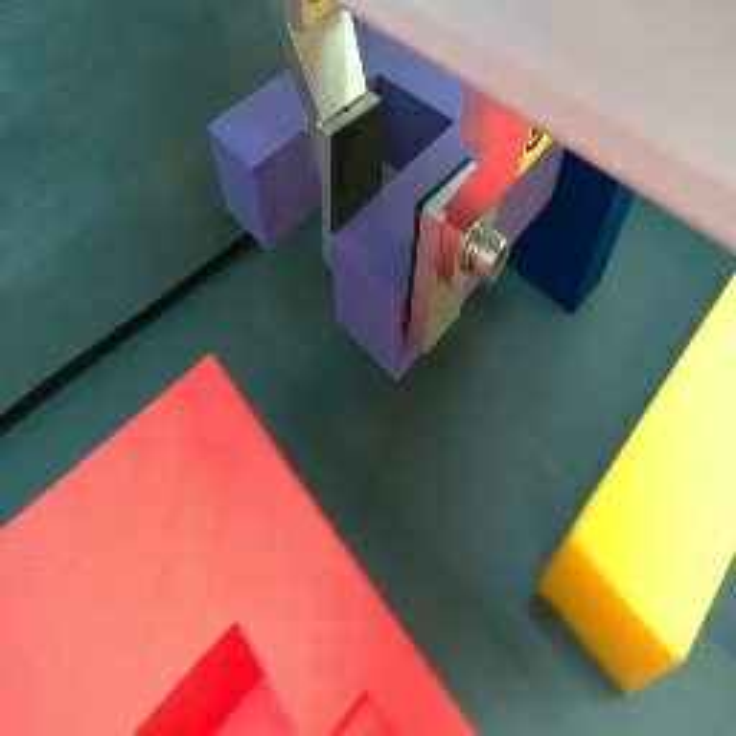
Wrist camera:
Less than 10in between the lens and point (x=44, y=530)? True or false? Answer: true
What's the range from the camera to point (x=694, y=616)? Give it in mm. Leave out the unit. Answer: 127
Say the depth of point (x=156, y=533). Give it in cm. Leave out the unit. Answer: 12.7
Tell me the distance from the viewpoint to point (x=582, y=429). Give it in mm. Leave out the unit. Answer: 199
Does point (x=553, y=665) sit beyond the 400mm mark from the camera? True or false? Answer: false
